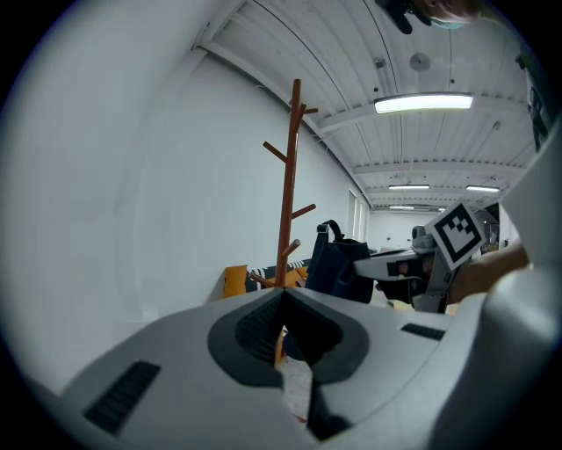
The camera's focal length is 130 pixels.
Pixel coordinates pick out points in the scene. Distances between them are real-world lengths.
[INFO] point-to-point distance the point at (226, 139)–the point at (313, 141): 141 cm
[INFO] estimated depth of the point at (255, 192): 123 cm
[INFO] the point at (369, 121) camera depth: 139 cm
